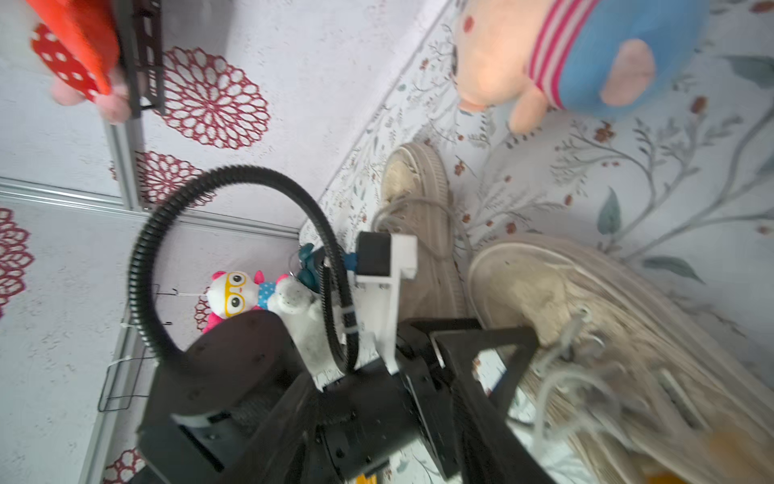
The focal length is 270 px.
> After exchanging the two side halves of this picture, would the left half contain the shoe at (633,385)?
Yes
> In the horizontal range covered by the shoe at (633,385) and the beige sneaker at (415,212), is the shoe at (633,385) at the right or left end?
Right
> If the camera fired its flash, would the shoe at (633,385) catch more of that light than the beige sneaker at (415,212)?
Yes
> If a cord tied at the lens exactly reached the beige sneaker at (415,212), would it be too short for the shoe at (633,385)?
No
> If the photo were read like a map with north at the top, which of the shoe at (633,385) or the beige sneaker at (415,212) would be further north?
The beige sneaker
